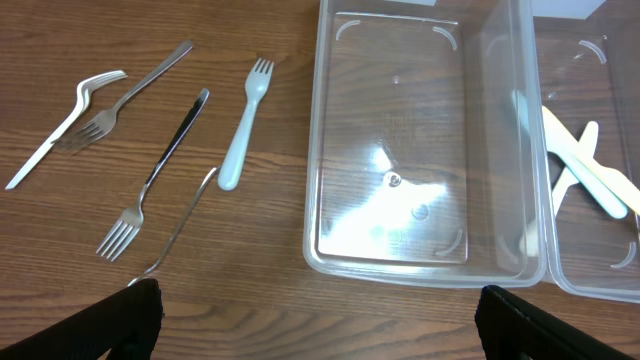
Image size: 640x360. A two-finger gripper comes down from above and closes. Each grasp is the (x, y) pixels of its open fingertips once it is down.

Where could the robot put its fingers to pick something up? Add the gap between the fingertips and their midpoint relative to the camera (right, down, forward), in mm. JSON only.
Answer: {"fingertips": [[370, 293], [385, 249]], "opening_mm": 38, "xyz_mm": [47, 75, 269]}

